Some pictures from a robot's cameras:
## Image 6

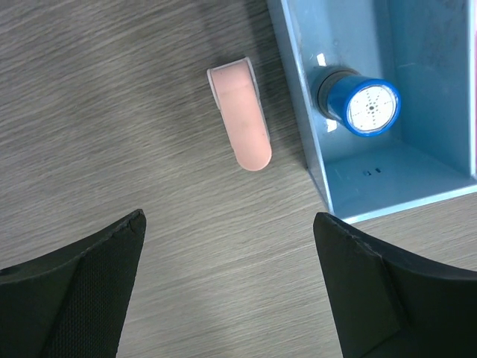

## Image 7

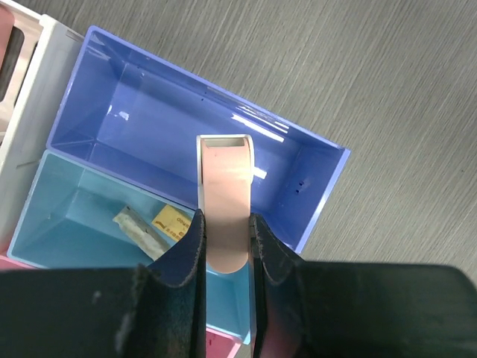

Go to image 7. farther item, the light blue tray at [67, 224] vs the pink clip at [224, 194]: The light blue tray
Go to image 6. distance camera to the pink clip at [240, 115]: 0.169 meters
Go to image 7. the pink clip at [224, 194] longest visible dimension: 0.068 meters
